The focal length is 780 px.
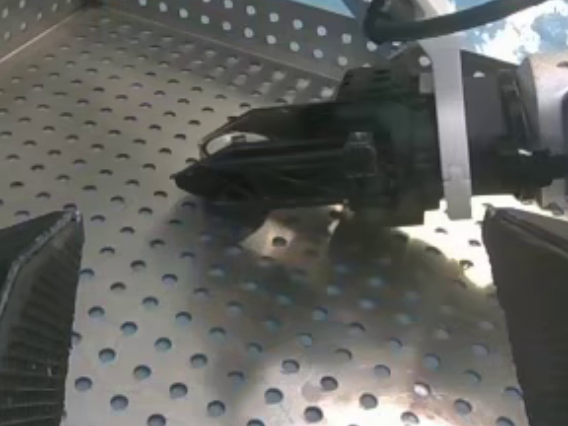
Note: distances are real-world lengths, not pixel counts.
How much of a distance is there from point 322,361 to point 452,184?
0.08m

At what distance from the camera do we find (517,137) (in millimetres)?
289

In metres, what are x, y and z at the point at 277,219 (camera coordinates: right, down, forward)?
(-0.004, 0.003, 0.336)

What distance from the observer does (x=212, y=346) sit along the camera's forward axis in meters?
0.28

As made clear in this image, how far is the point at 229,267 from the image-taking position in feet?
1.02

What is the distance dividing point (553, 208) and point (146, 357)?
194 millimetres

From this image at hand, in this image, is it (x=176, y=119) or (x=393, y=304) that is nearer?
(x=393, y=304)

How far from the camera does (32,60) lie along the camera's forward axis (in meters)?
0.41

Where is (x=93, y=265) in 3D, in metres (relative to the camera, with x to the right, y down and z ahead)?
(-0.075, 0.021, 0.301)

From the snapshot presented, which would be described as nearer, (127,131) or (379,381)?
(379,381)

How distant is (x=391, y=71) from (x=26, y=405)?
246 millimetres

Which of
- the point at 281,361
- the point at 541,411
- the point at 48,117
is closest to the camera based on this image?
the point at 541,411

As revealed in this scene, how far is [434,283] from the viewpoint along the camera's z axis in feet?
1.05

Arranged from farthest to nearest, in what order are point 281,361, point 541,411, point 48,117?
point 48,117
point 281,361
point 541,411

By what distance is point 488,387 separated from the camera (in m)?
0.29

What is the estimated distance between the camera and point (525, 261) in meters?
0.10

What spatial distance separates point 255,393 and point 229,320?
0.107ft

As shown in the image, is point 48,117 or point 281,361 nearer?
point 281,361

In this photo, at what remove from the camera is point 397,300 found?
31.2 cm

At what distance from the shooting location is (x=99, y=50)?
1.385ft

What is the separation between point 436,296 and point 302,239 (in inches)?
2.30

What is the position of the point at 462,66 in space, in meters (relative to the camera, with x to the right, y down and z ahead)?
(0.066, -0.055, 0.292)
